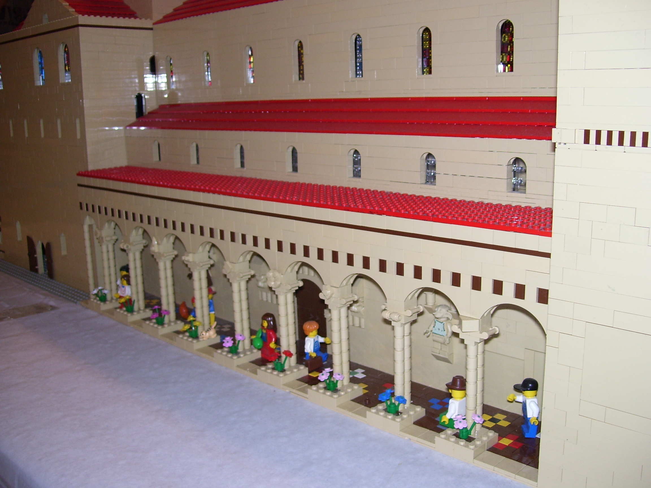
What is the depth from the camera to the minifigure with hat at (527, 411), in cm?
48.1
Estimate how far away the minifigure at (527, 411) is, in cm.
48.1
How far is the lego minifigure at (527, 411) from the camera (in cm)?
48.1
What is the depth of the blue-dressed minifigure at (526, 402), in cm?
48.1
